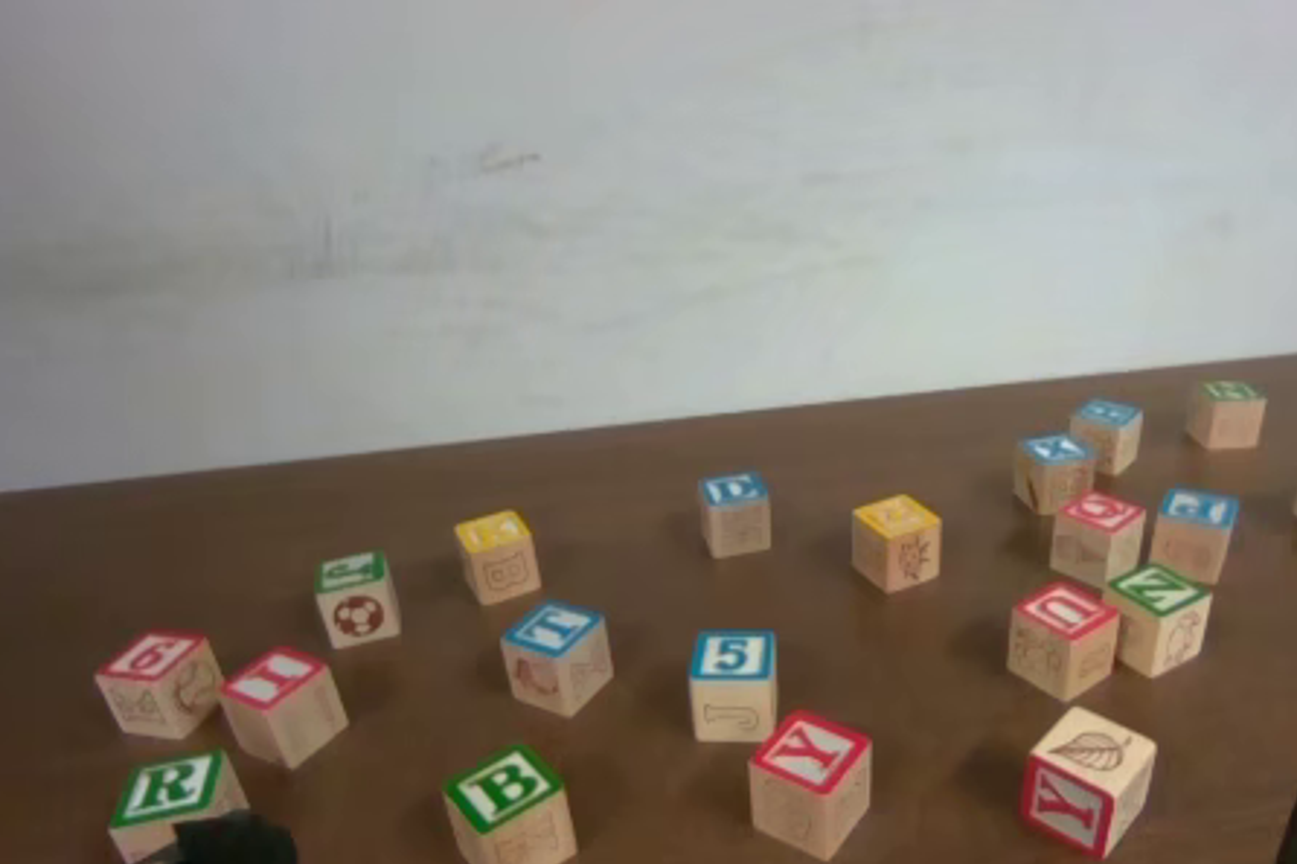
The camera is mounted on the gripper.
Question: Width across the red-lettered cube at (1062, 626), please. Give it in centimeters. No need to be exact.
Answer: I'd estimate 5 cm.

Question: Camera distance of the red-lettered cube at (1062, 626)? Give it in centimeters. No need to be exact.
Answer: It's 36 cm away.

